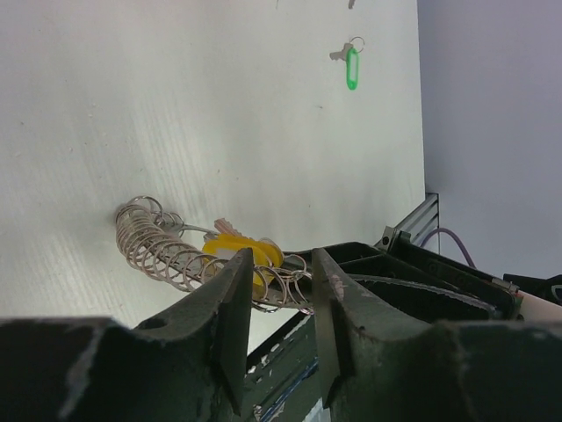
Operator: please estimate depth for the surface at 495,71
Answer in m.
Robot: 0.577 m
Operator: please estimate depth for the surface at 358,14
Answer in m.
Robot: 0.424 m
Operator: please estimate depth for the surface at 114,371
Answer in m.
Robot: 0.033 m
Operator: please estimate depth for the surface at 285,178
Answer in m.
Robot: 0.340 m
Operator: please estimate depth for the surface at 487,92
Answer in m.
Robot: 0.594 m
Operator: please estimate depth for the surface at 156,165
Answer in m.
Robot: 0.234 m
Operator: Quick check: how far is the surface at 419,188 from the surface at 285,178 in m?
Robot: 0.385 m
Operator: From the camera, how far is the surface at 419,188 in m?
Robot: 0.636 m
